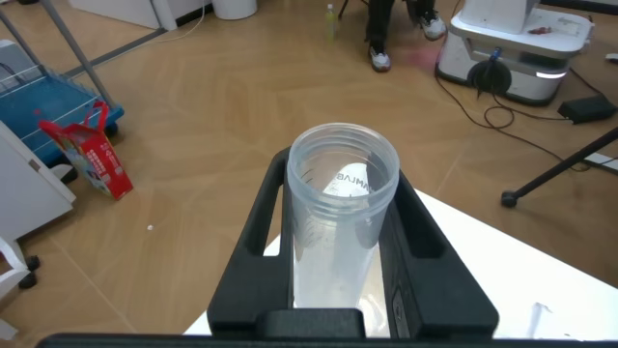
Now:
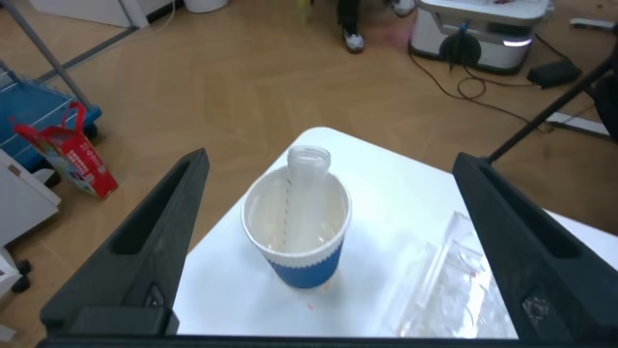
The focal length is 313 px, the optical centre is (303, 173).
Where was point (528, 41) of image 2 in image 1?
[562, 74]
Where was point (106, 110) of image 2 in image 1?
[129, 110]
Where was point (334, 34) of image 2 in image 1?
[360, 51]
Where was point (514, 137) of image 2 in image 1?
[545, 175]
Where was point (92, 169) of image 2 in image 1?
[109, 170]
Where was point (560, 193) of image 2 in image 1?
[591, 238]
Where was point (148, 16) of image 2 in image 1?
[177, 20]
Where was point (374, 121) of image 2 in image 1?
[396, 143]
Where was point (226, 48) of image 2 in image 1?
[251, 57]
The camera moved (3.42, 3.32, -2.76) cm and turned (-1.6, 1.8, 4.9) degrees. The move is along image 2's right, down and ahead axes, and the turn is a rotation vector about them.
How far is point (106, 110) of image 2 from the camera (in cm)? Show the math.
In image 1: (129, 110)
Lens distortion: small
Without the rotation = (129, 110) rotated by (1.6, -1.8, -4.9) degrees = (110, 116)
Disparity in y = 116 - 110 = 6 px, too small to triangulate
Depth: about 174.1 cm
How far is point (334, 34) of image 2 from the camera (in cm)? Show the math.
In image 1: (360, 51)
Lens distortion: small
Without the rotation = (360, 51) rotated by (1.6, -1.8, -4.9) degrees = (339, 37)
Disparity in x = 339 - 334 = 5 px, too small to triangulate
Depth: about 200.0 cm
